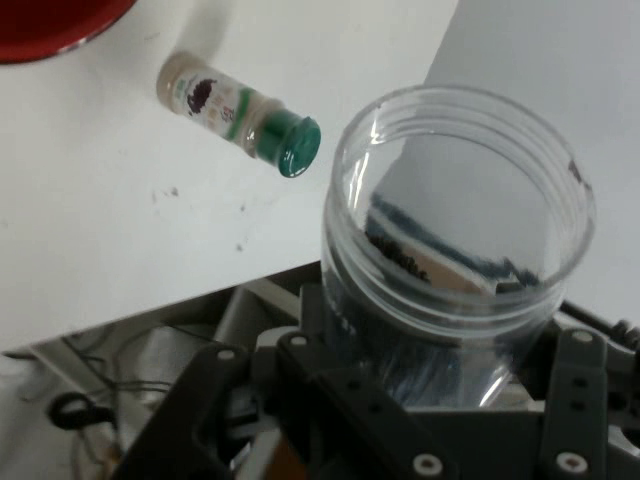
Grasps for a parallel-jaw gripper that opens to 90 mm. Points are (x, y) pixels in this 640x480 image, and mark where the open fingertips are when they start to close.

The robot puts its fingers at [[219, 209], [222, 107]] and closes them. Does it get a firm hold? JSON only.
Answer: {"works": false, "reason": "misses"}

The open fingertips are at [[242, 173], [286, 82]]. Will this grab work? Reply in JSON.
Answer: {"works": true}

